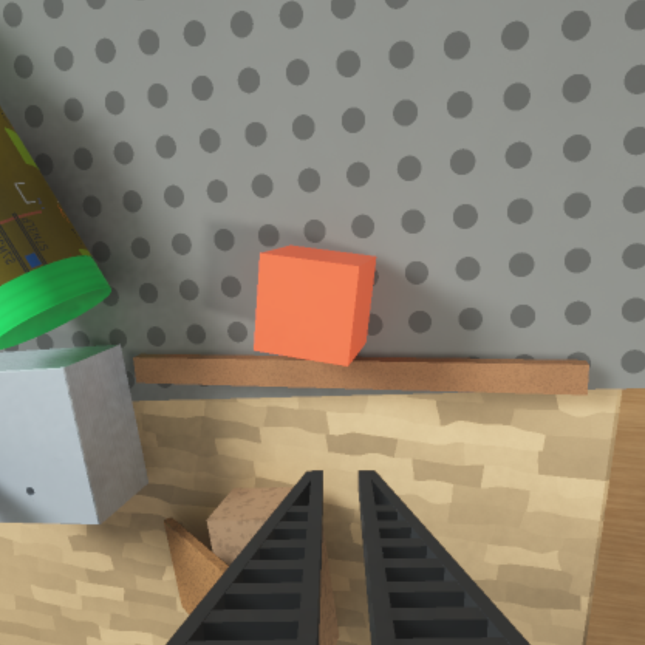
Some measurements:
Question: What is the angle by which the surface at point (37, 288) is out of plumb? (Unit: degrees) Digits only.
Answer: 48

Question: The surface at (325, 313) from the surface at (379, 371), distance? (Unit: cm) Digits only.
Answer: 4.3

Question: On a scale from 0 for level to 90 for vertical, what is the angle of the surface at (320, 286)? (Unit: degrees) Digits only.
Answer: 0

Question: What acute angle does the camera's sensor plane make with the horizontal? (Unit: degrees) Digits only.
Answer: 19

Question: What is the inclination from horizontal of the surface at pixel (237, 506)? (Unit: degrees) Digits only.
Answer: 90

